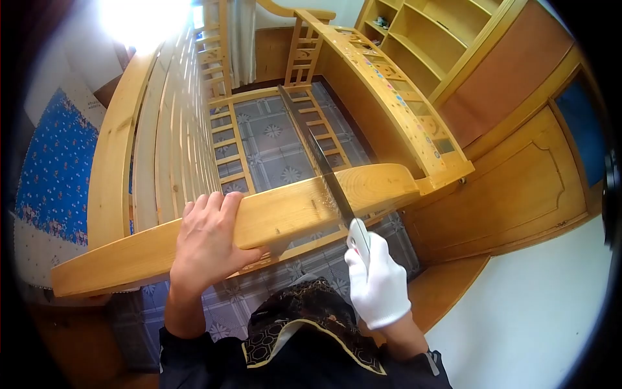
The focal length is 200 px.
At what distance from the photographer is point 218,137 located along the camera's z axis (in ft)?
6.50

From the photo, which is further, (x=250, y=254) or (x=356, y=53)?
(x=356, y=53)

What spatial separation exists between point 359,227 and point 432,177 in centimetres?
71.6

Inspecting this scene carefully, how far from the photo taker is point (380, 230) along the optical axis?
197.8 centimetres

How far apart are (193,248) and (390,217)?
6.818ft

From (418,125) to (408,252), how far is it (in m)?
1.49

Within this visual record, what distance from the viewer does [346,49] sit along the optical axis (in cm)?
102.3

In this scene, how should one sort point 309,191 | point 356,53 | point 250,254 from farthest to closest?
point 356,53 → point 309,191 → point 250,254

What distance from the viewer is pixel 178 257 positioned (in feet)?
0.64

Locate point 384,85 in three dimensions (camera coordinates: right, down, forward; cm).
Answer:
(38.9, -64.1, 93.6)

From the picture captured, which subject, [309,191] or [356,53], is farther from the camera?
[356,53]

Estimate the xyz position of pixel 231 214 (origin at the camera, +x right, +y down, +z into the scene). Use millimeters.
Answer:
(-104, 18, 235)

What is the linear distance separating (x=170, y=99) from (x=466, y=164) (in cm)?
149.9

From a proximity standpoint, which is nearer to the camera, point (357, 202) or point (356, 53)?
point (357, 202)

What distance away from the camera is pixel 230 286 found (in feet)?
4.96

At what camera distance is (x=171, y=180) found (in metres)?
0.53

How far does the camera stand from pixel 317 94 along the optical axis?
244.3 centimetres

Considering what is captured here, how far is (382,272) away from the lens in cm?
21.7

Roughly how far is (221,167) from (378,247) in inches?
78.81

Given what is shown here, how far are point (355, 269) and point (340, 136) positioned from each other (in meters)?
2.22

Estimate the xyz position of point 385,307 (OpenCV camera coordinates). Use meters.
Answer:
(0.086, 0.129, 0.205)

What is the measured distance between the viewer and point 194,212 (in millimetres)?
227

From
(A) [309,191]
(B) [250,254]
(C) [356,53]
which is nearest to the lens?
(B) [250,254]
